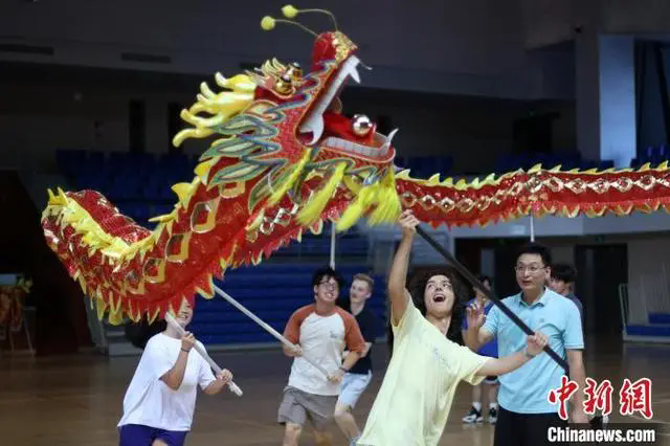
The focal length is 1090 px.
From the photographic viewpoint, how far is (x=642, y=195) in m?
8.05

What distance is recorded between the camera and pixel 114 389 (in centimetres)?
1614

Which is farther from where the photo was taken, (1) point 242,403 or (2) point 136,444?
(1) point 242,403

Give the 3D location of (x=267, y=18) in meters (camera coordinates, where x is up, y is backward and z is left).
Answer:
(0.79, -4.22, 0.26)

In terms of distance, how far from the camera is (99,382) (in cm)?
1727

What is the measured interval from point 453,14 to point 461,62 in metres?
1.30

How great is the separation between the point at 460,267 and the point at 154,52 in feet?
68.6

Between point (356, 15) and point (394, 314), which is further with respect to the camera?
point (356, 15)

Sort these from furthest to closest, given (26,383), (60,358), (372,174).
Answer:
(60,358) → (26,383) → (372,174)

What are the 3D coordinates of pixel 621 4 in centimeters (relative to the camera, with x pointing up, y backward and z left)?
(528, -2639, -692)

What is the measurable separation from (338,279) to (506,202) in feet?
6.76

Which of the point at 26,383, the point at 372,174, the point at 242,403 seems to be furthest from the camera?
the point at 26,383

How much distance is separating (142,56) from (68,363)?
297 inches

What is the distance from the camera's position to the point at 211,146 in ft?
14.1

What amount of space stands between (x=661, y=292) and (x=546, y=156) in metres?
4.44

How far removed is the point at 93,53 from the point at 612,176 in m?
18.0

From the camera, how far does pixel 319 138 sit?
4211 mm

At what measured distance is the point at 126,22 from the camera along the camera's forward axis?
2455 cm

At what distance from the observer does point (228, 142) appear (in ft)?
13.9

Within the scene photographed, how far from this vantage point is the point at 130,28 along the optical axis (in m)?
24.6

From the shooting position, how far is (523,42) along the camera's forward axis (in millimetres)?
29250

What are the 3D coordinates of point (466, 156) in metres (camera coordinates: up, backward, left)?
(1.99, -32.72, -3.94)

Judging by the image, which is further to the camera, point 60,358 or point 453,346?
point 60,358
